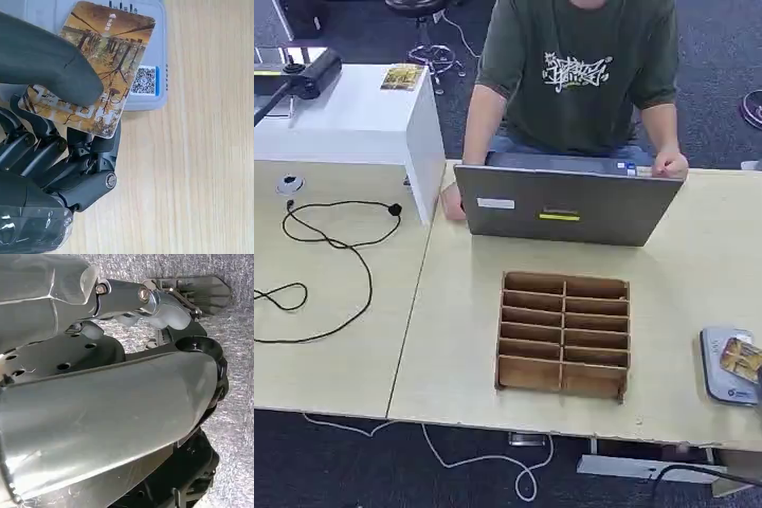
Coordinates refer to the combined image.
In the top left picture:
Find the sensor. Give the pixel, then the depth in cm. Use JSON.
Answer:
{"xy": [151, 79], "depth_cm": 18.3}

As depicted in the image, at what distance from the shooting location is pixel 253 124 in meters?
0.274

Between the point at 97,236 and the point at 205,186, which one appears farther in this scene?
the point at 205,186

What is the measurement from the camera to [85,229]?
0.186 metres

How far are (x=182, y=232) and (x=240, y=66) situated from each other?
0.183 meters

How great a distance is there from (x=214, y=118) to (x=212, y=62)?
56 millimetres

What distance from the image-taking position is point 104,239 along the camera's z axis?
0.195m

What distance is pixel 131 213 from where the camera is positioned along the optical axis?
20.7 cm

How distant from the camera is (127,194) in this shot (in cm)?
20.4

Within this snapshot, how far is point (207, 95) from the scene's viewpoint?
240mm

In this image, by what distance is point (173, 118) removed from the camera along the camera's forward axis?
22.3 centimetres

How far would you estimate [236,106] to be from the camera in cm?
25.9

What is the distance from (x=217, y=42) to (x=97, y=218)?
0.206 m

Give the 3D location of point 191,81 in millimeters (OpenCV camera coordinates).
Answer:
(62, -44, 231)

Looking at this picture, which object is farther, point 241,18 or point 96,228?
point 241,18

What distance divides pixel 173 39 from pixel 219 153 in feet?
0.413

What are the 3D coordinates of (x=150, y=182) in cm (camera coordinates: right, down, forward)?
(2.0, 5.1, 21.4)

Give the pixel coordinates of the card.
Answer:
(98, 69)

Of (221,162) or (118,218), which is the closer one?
(118,218)
